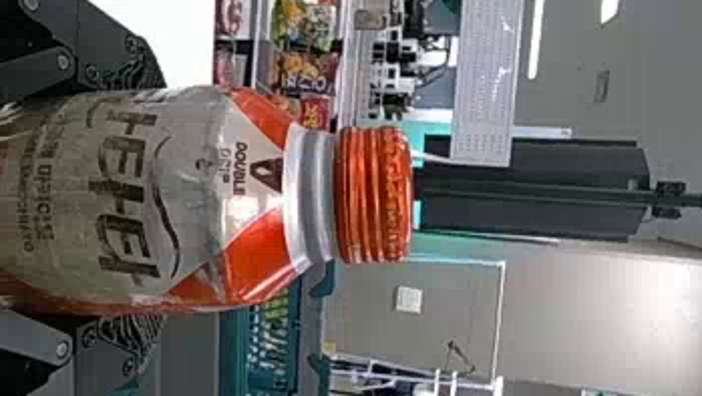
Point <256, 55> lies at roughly 1.332 m from the camera.
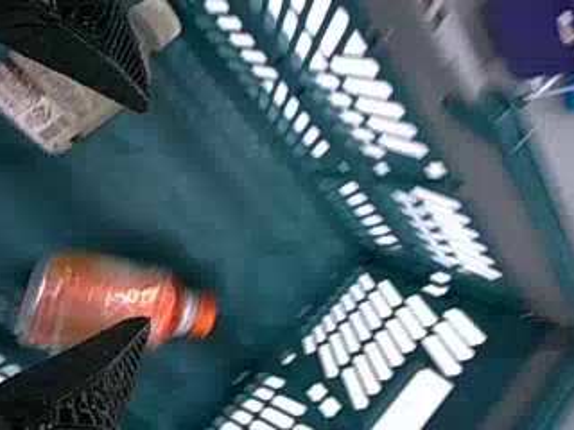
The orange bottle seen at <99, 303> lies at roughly 0.270 m from the camera.
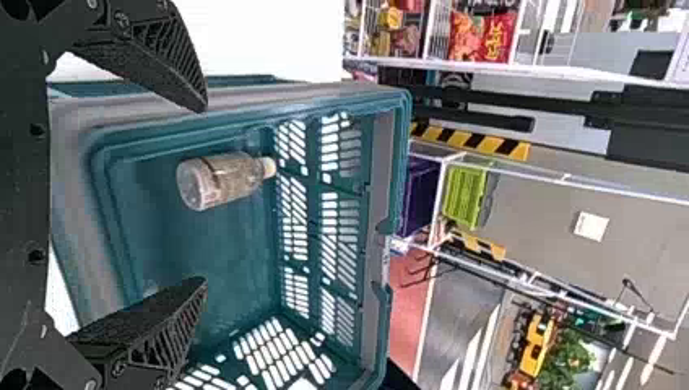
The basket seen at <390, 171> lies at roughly 0.411 m from the camera.
